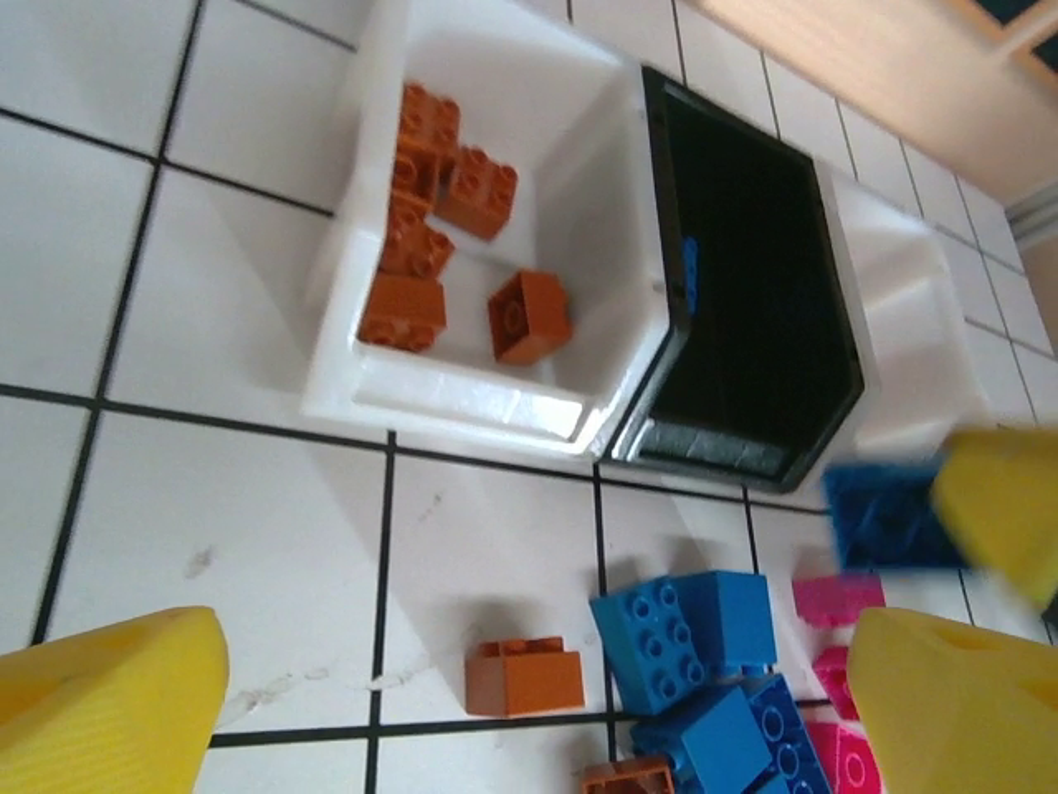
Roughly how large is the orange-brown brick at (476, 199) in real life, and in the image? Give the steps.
True size ≈ 3.6 cm
Edge pixels: (462, 229), (495, 162)
Apparent size = √((495 − 462)² + (229 − 162)²) = 75 px
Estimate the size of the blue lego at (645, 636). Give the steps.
True size ≈ 4.7 cm
Edge pixels: (628, 588), (670, 705)
Apparent size = √((670 − 628)² + (705 − 588)²) = 124 px
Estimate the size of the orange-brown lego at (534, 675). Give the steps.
True size ≈ 4.2 cm
Edge pixels: (465, 683), (580, 670)
Apparent size = √((580 − 465)² + (683 − 670)²) = 116 px
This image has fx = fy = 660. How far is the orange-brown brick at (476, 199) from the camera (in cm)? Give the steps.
Distance from the camera = focal length × true size ÷ apparent size = 660 × 3.6 ÷ 75 = 31.7 cm
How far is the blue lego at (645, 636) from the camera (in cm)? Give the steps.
Distance from the camera = focal length × true size ÷ apparent size = 660 × 4.7 ÷ 124 = 25.0 cm
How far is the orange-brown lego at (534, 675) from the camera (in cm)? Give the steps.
Distance from the camera = focal length × true size ÷ apparent size = 660 × 4.2 ÷ 116 = 23.9 cm
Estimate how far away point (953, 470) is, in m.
0.166
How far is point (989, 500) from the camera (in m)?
0.156
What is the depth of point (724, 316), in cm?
37.8
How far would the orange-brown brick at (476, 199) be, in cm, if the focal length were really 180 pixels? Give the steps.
Distance from the camera = focal length × true size ÷ apparent size = 180 × 3.6 ÷ 75 = 8.6 cm
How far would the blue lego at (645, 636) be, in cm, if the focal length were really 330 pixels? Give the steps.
Distance from the camera = focal length × true size ÷ apparent size = 330 × 4.7 ÷ 124 = 12.5 cm
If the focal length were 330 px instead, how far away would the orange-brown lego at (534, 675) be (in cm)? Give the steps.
Distance from the camera = focal length × true size ÷ apparent size = 330 × 4.2 ÷ 116 = 11.9 cm
